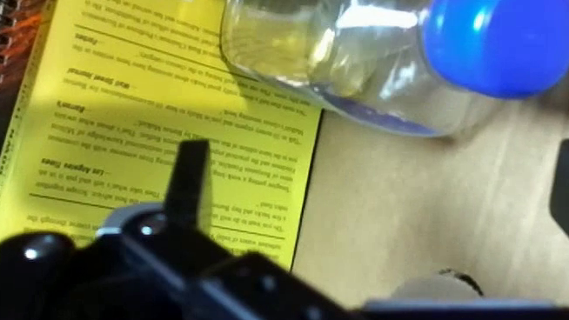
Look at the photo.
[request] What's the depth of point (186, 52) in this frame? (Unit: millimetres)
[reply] Depth: 293 millimetres.
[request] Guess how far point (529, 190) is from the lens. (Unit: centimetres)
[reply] I'd estimate 20 centimetres.
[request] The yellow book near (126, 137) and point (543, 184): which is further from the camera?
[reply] The yellow book near (126, 137) is more distant.
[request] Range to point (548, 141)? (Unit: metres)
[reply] Its depth is about 0.19 metres.
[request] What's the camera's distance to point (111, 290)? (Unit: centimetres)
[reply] It's roughly 11 centimetres from the lens.
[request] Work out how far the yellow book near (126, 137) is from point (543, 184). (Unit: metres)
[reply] Around 0.18 metres, point to point.
